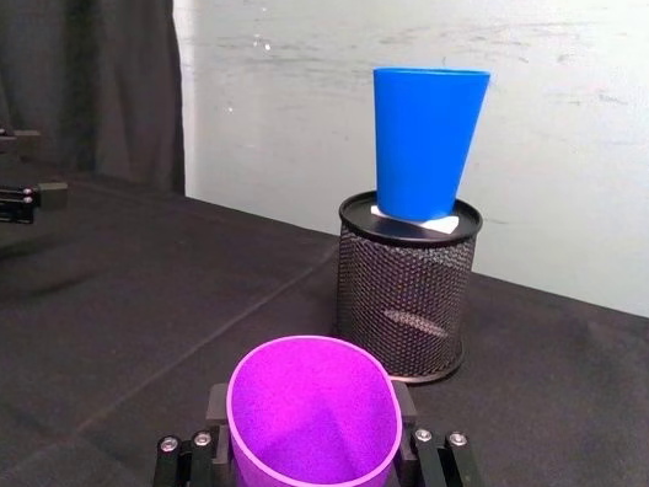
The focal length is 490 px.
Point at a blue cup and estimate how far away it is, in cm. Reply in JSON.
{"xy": [427, 108], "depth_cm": 24.7}
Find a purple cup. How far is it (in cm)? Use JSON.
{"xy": [312, 406], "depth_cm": 16.7}
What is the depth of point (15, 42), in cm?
74.2
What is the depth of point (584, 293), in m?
0.667
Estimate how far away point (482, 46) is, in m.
0.644
